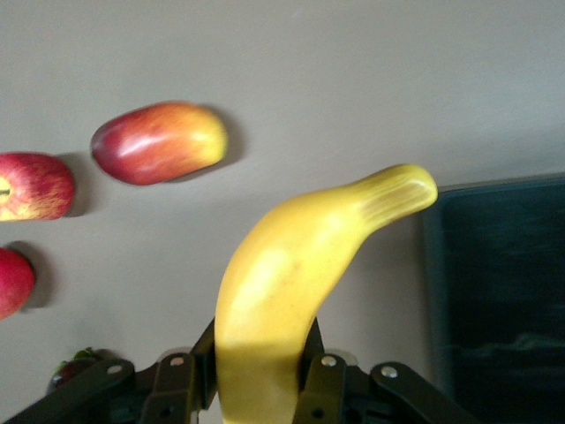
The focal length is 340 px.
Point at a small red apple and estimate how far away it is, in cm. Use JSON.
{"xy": [16, 271], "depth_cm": 35.2}
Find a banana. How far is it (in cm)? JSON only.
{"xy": [289, 262], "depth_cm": 11.7}
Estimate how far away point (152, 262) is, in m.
0.353
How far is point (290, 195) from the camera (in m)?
0.313
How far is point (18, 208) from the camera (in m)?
0.300
